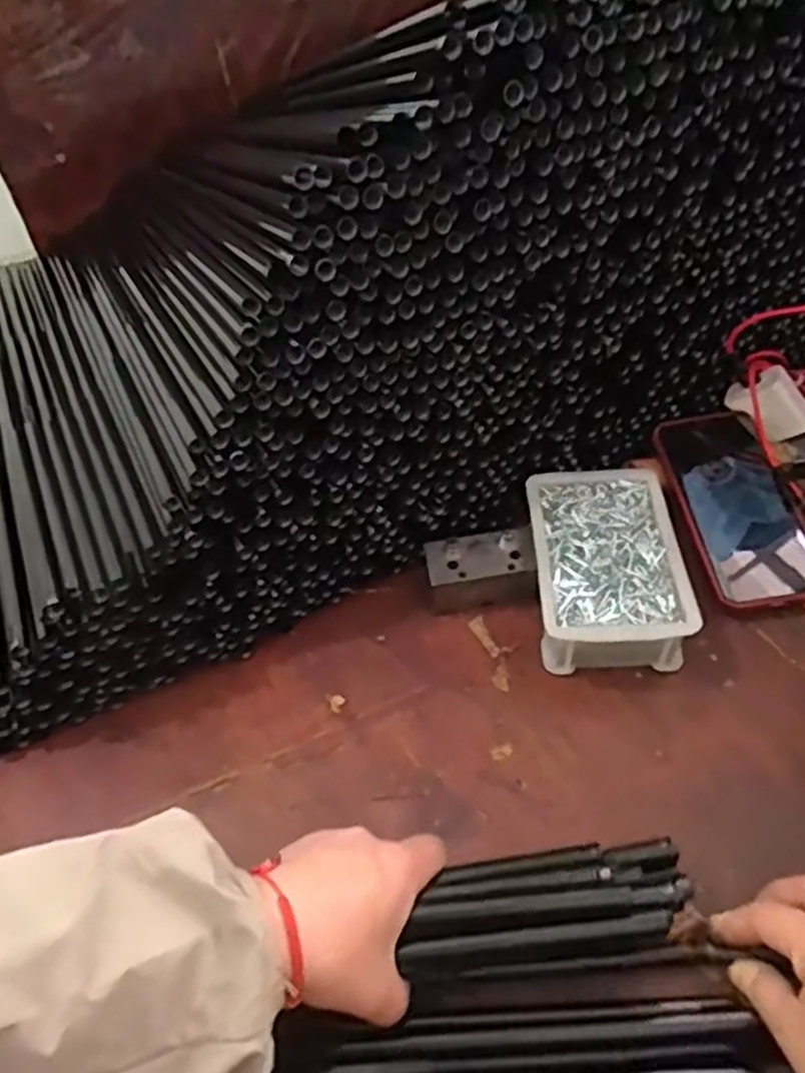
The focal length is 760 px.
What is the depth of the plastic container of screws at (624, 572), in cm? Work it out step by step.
Edge pixels: (618, 468), (618, 667)
Actual size ~ 13.9 cm
Apparent size = 667 - 468 = 199 px
Distance = focal length * actual size / apparent size = 760 * 13.9 / 199 = 53.1 cm
